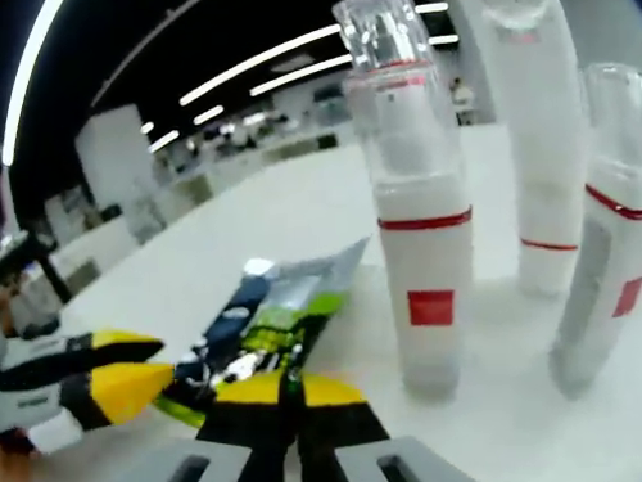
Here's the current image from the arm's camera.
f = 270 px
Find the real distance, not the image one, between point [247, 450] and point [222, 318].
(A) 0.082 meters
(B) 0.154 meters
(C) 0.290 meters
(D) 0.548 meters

B

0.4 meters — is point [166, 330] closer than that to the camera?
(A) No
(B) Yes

B

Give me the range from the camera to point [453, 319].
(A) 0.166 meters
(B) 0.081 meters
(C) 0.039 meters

B

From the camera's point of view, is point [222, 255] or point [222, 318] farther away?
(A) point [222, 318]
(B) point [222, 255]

B

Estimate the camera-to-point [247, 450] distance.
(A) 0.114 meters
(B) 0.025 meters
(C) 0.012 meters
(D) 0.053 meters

D

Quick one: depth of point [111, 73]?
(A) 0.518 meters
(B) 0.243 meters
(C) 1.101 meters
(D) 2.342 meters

D

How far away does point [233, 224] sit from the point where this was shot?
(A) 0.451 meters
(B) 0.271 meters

A

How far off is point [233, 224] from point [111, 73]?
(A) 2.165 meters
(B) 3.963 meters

B

